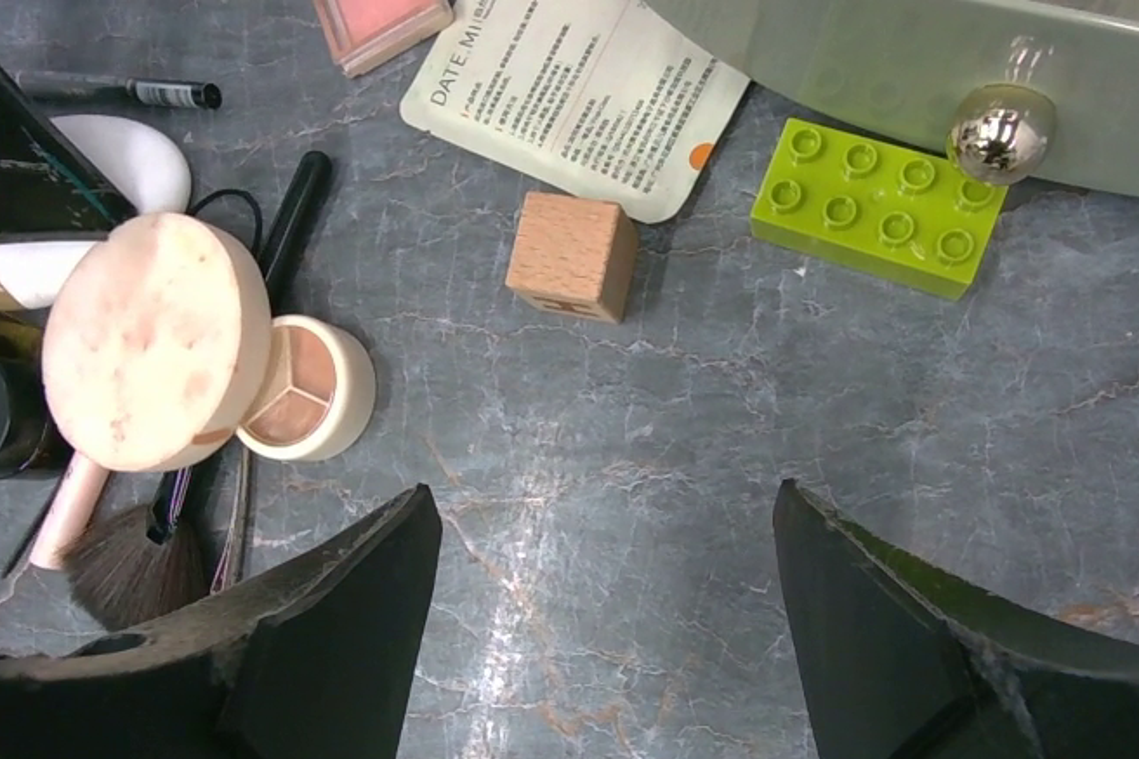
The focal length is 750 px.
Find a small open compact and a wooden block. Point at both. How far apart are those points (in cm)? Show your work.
Small open compact: pixel (297, 391), depth ≈ 24.9 cm
Wooden block: pixel (572, 256), depth ≈ 21.7 cm
Offset in the image plane ≈ 10.1 cm
Depth offset = 24.9 - 21.7 = 3.2 cm
Distance = sqrt(offset in the image plane^2 + depth offset^2) = sqrt(10.1^2 + 3.2^2) = 10.6 cm
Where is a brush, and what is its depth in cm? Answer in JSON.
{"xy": [124, 574], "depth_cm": 26.5}
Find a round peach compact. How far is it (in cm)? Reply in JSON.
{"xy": [155, 343], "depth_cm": 25.0}
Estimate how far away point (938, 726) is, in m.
0.076
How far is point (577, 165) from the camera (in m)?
0.246
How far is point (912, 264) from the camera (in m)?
0.205
